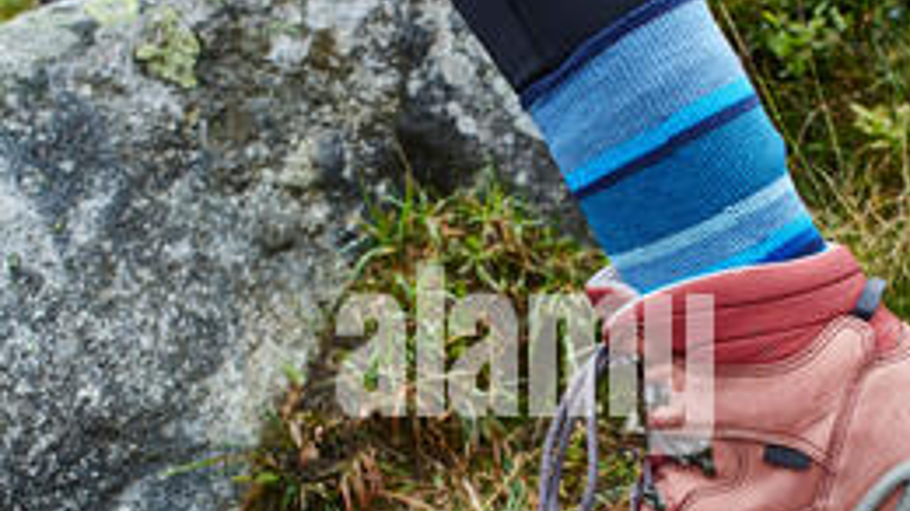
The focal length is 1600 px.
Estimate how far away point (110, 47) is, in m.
1.307
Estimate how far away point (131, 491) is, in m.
1.225
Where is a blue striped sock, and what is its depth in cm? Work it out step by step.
Position in the image: (673, 148)
Opposite edges: (600, 36), (743, 264)
Span in pixels = √((743 − 600)² + (264 − 36)²) = 269 px
Real span ≈ 13.9 cm
Depth = focal length × real span ÷ span in pixels = 1600 × 13.9 ÷ 269 = 82.7 cm
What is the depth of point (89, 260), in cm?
123.5
